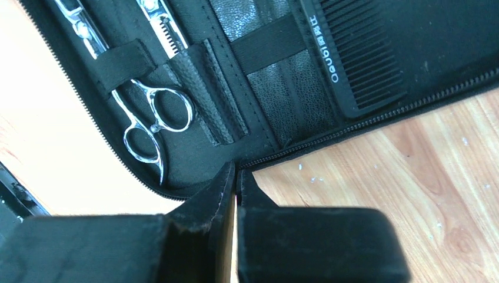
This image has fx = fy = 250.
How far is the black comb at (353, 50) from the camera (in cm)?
10.6
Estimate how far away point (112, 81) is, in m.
0.144
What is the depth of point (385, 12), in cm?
10.8
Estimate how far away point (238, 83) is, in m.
0.133
